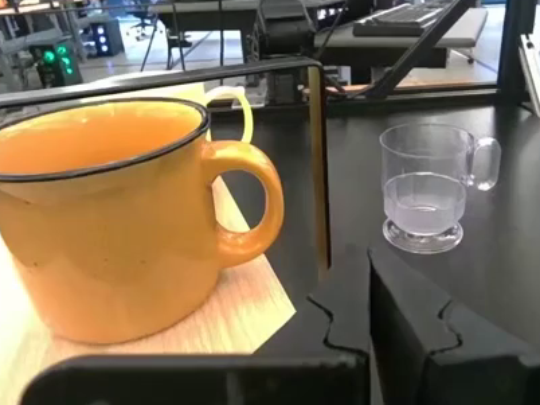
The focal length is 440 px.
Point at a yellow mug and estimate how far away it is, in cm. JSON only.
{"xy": [92, 174], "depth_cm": 17.1}
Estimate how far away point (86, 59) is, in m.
4.197
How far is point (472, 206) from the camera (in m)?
0.402
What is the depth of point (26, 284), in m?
0.205
